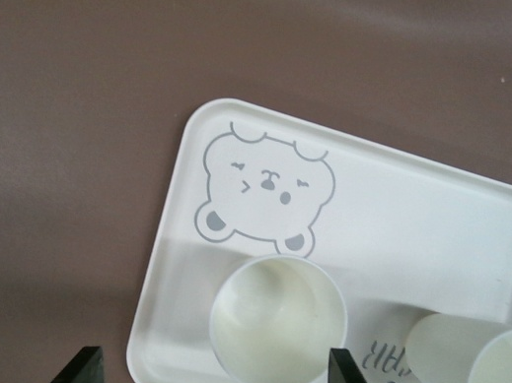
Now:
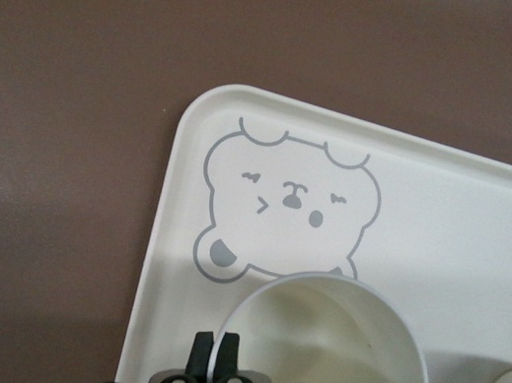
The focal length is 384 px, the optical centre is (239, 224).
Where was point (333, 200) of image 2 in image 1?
[299, 184]
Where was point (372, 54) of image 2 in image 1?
[333, 74]
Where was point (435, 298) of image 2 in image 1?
[374, 260]
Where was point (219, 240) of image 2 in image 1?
[213, 212]
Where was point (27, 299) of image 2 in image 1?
[74, 251]
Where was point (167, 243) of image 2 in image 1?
[175, 214]
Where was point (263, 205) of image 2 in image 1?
[246, 186]
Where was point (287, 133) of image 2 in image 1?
[266, 134]
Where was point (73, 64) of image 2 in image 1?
[108, 80]
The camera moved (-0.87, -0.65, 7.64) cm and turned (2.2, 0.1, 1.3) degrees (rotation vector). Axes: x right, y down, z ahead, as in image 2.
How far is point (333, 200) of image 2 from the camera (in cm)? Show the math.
Match in image 1: (299, 184)
Lens distortion: small
Corrected for the turn = (299, 184) rotated by (-2.2, -0.1, -1.3) degrees = (297, 198)
Parallax in x = 297 - 333 = -36 px
Pixels from centre = 297 - 239 = 58 px
Depth = (focal length × move right - pixels from centre × move ahead) / parallax = (384 × (-0.87) - 58 × 7.64) / (-36) = (-334.08 - 443.12) / (-36) = -777.2 / (-36) = 21.6 cm
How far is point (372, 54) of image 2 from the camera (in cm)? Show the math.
Match in image 1: (333, 74)
Lens distortion: small
Corrected for the turn = (333, 74) rotated by (-2.2, -0.1, -1.3) degrees = (328, 89)
Parallax in x = 328 - 372 = -44 px
Pixels from centre = 328 - 239 = 89 px
Depth = (focal length × move right - pixels from centre × move ahead) / parallax = (384 × (-0.87) - 89 × 7.64) / (-44) = (-334.08 - 679.96) / (-44) = -1014.04 / (-44) = 23.0 cm
